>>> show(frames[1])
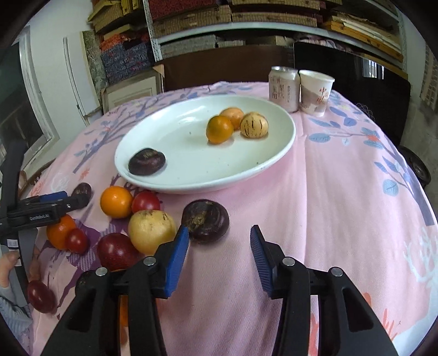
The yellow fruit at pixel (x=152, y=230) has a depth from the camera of 4.6 inches.
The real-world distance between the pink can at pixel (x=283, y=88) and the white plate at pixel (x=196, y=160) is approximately 8.6 inches.
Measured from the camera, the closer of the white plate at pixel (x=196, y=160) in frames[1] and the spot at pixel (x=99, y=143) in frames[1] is the white plate at pixel (x=196, y=160) in frames[1].
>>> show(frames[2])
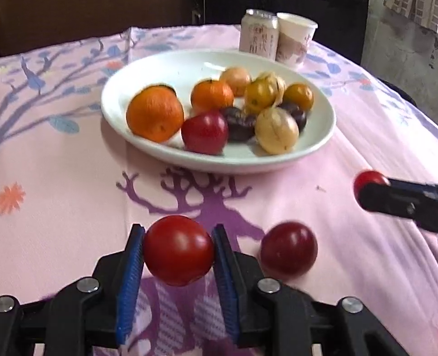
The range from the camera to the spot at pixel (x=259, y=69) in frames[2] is 14.8 inches.
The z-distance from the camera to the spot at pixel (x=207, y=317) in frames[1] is 3.8 inches.
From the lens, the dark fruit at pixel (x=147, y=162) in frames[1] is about 7.2 inches away.
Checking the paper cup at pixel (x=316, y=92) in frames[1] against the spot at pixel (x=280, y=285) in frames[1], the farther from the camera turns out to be the paper cup at pixel (x=316, y=92) in frames[1].
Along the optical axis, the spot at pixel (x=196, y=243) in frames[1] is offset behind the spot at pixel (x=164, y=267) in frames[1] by 2.7 inches.
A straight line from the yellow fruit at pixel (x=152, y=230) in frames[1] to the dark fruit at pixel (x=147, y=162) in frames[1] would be 3.8 inches long.
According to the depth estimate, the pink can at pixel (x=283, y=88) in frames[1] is 10.3 inches from the camera.
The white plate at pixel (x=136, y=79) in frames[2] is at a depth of 12.6 inches.
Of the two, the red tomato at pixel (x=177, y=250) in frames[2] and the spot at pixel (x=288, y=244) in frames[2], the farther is the spot at pixel (x=288, y=244) in frames[2].
